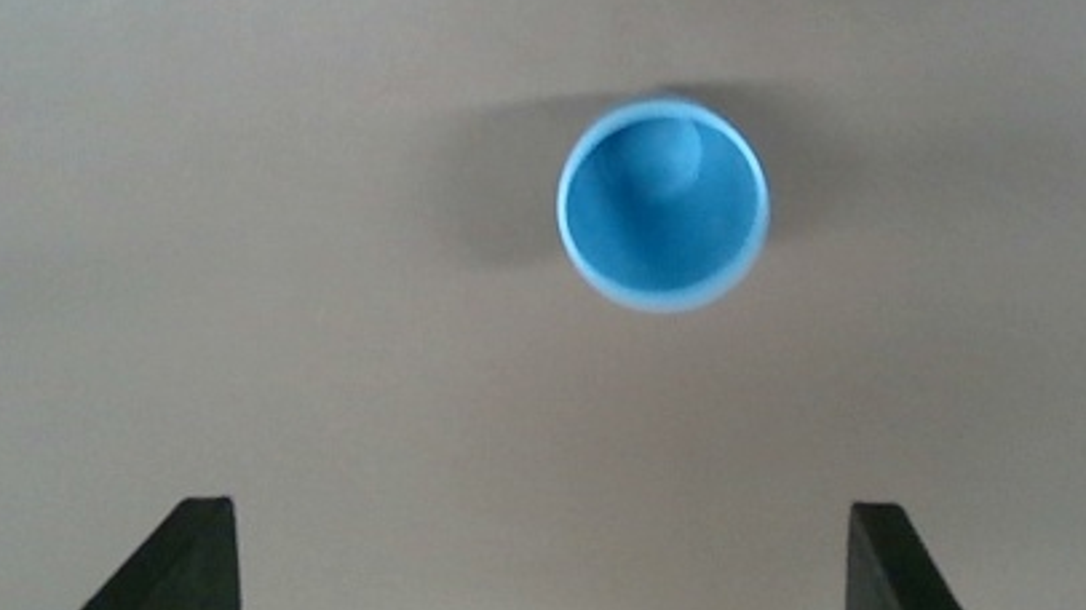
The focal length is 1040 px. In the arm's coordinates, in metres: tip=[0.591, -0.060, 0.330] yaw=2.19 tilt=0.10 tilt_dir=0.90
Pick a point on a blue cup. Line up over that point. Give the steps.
Blue cup: pixel (662, 193)
Going straight down, the gripper lands at: (562, 221)
Offset right in the picture ≈ 0.045 m
Offset up in the picture ≈ -0.009 m (as if seen from straight overhead; perspective puts the point's pixel above the landing spot)
Picture right, in the arm's axes = (cos(yaw), sin(yaw)) = (cos(2.19), sin(2.19)) = (-0.580, 0.814)
Picture up, in the arm's axes = (-sin(yaw), cos(yaw)) = (-0.814, -0.580)
Move = offset right × picture right + offset up × picture up = 0.045 × (-0.580, 0.814) + (-0.009) × (-0.814, -0.580) = (-0.019, 0.042) m
New position = tip + move = (0.591, -0.060) + (-0.019, 0.042) = (0.572, -0.018) m
Distance to move = √((-0.019)² + 0.042²) = 0.046 m
Lined up already (within 0.02 m)? 0.046 ≥ 0.02, so no
